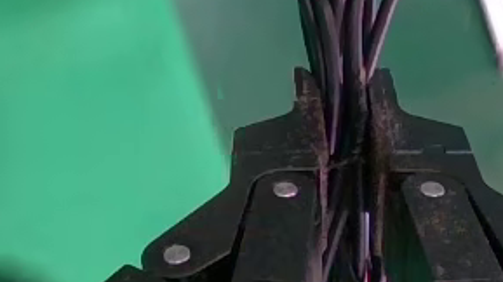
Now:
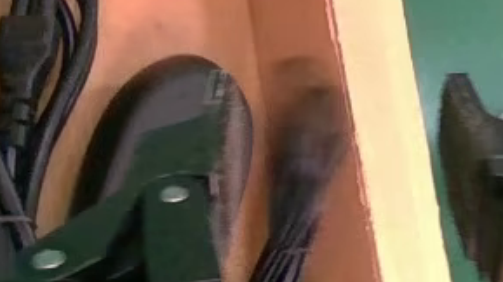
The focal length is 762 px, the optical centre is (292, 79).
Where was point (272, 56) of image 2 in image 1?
out of view
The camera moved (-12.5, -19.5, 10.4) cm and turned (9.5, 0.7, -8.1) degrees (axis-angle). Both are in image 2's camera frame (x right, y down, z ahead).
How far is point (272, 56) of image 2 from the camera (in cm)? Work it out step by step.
In image 1: out of view, so can't triangulate
Depth by eye ≈ 35.7 cm
